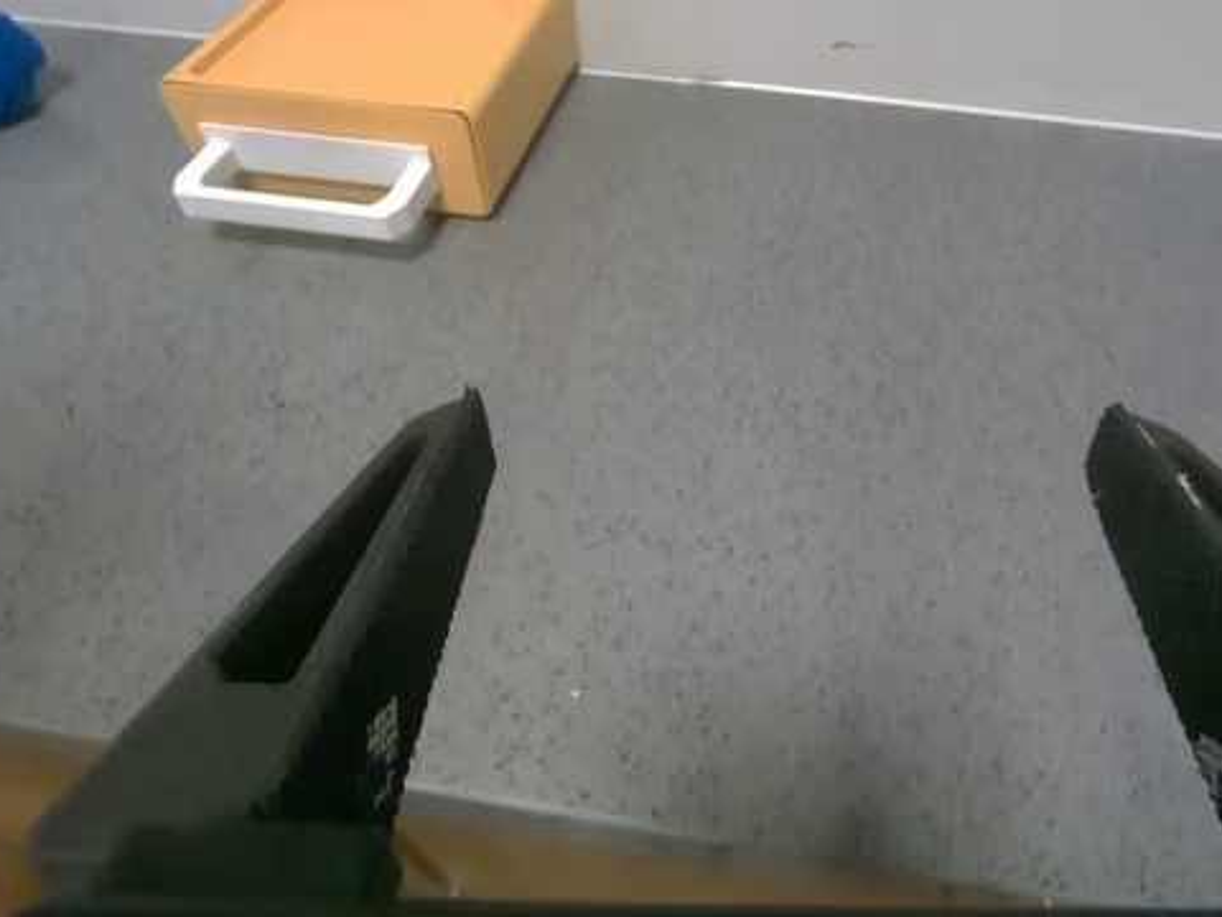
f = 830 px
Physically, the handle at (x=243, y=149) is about fifteen centimetres in length.
